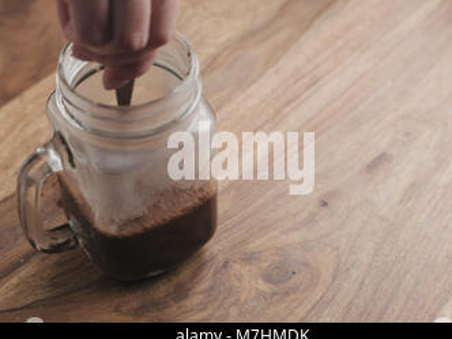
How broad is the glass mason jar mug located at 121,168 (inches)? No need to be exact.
about 4 in
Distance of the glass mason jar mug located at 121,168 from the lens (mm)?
about 546 mm
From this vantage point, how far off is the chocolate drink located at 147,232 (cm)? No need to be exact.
about 57 cm
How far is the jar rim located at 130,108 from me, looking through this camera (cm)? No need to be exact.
about 52 cm
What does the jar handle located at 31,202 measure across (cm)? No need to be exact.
about 3 cm
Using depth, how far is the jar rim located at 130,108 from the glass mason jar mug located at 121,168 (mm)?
about 40 mm
